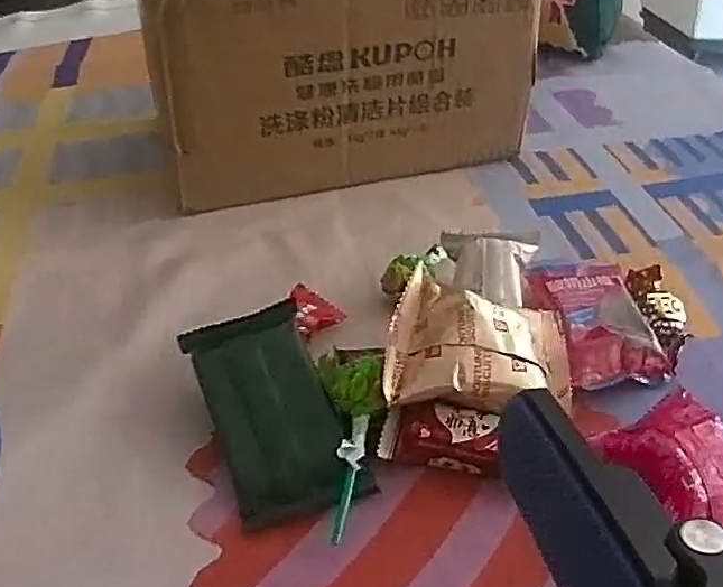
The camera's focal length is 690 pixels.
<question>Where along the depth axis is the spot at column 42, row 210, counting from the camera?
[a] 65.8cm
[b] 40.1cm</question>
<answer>[b]</answer>
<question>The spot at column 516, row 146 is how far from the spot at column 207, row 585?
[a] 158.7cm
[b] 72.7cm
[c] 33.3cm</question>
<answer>[c]</answer>
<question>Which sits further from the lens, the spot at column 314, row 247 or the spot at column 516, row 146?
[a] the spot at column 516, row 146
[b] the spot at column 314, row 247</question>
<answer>[a]</answer>
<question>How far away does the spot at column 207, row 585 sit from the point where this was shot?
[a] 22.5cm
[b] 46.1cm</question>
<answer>[a]</answer>
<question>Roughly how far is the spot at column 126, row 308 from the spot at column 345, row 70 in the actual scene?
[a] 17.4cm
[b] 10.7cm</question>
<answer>[a]</answer>
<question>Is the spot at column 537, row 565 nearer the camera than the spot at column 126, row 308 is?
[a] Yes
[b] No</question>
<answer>[a]</answer>
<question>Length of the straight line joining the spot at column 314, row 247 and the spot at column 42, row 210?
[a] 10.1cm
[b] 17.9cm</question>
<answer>[b]</answer>
